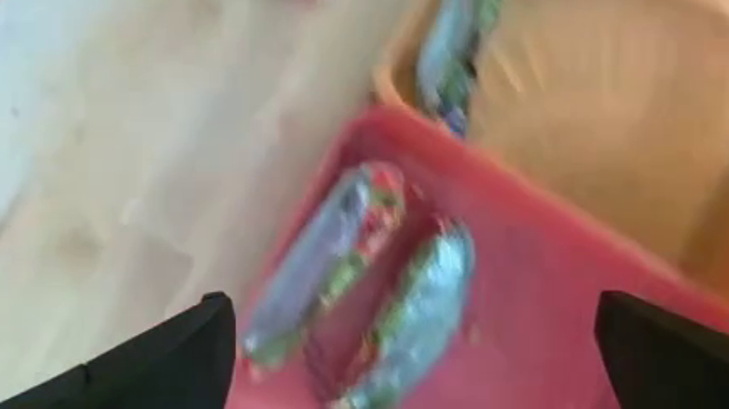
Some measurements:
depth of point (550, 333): 0.34 m
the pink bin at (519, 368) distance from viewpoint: 0.34 m
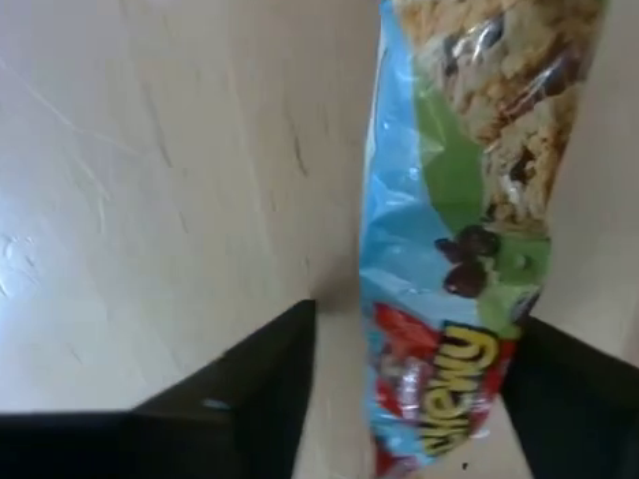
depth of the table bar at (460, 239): 0.07 m
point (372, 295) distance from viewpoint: 0.08 m
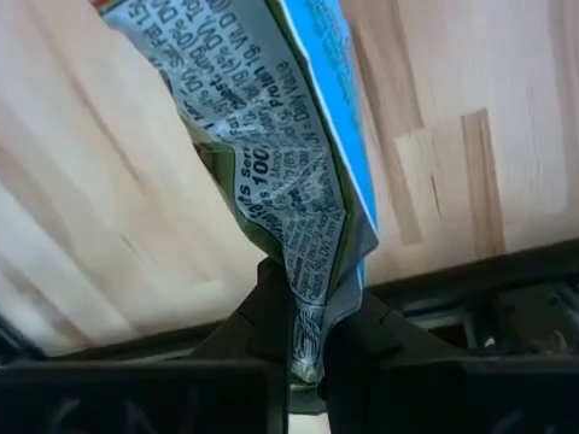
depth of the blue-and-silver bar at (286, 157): 0.07 m
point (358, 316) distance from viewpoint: 0.07 m
